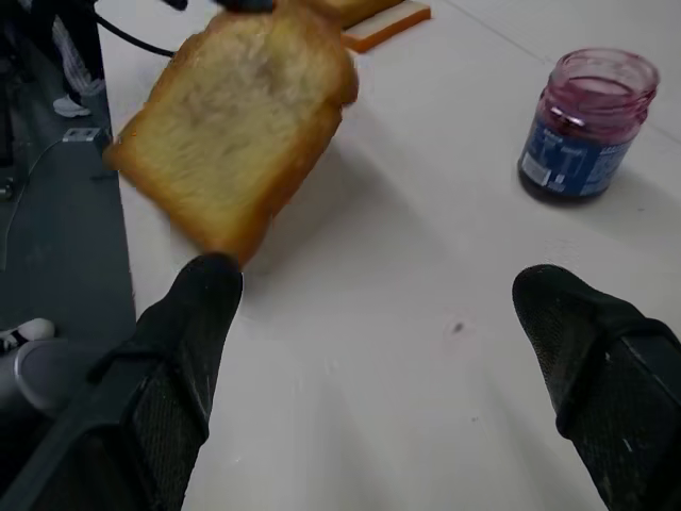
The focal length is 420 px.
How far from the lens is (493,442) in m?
0.187

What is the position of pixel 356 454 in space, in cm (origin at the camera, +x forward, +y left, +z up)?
(18.9, -1.0, -8.9)

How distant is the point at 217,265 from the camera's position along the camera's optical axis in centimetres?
9.3

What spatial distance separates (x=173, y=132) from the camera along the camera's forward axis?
238mm

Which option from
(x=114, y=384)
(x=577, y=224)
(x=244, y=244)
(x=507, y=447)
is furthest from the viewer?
(x=577, y=224)

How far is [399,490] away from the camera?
179mm

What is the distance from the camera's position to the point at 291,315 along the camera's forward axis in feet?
0.757

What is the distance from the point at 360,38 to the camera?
406 millimetres

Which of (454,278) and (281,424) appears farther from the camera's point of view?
(454,278)

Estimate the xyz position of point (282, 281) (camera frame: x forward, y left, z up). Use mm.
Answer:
(244, 30, -15)

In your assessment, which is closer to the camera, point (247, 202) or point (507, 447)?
point (507, 447)

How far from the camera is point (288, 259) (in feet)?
0.831

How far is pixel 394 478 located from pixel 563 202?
0.197m

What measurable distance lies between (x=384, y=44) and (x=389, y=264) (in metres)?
0.282

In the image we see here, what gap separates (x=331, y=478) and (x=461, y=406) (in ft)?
0.223

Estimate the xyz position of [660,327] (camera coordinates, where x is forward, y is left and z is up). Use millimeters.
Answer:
(68, -53, -12)

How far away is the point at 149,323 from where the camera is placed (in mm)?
72

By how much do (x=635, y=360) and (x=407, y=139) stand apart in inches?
10.74

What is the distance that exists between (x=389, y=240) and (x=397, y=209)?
1.03 inches

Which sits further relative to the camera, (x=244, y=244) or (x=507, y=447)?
(x=244, y=244)

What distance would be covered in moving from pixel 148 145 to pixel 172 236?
0.066m

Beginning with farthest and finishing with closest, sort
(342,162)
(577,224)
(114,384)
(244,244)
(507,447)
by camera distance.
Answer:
(342,162) > (577,224) > (244,244) > (507,447) > (114,384)

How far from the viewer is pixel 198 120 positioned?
0.775 feet
